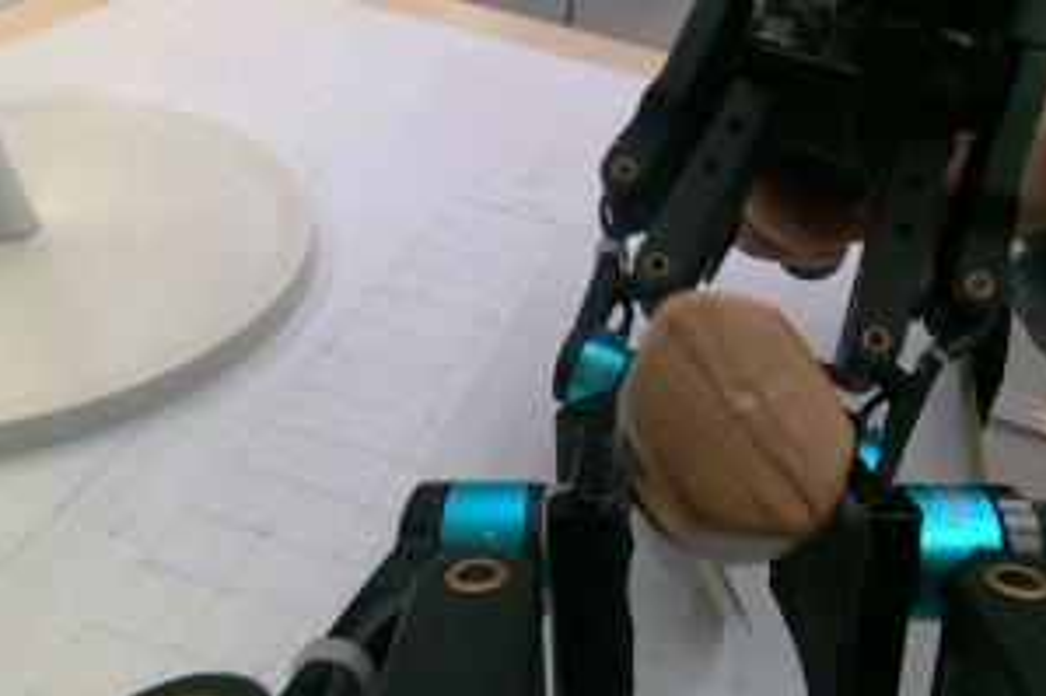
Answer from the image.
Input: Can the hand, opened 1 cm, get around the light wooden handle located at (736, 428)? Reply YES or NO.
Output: NO.
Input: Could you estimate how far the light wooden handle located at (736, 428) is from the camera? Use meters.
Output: 0.080 m.
